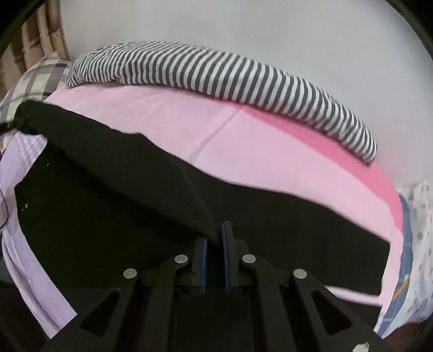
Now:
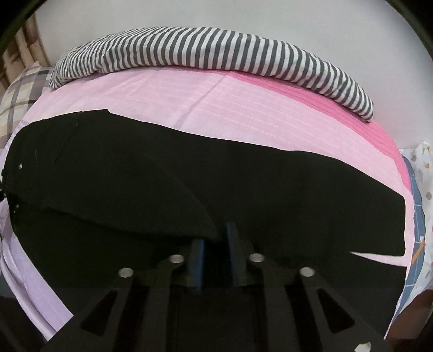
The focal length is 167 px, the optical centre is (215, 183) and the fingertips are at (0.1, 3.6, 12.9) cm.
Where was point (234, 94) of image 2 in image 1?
[245, 132]
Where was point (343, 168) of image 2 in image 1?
[334, 213]
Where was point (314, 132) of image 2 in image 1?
[313, 176]
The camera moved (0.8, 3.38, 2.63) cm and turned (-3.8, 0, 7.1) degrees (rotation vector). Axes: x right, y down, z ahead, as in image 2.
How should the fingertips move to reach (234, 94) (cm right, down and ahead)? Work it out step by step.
In image 1: (245, 132)
Lens distortion: too large to triangulate
Estimated depth: about 24.3 cm
Right of the camera: about 3.2 cm
Down from the camera: about -14.4 cm
Offset = (right, down, depth) - fingertips = (3.2, -14.4, 24.3) - (0.1, 3.6, 12.9) = (3.1, -18.0, 11.4) cm
Between the fingers? no
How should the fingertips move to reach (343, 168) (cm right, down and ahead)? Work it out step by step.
In image 1: (334, 213)
Lens distortion: too large to triangulate
Estimated depth: about 15.4 cm
Right of the camera: about 15.0 cm
Down from the camera: about -1.8 cm
Offset = (right, down, depth) - fingertips = (15.0, -1.8, 15.4) - (0.1, 3.6, 12.9) = (14.9, -5.4, 2.5) cm
Between the fingers? no
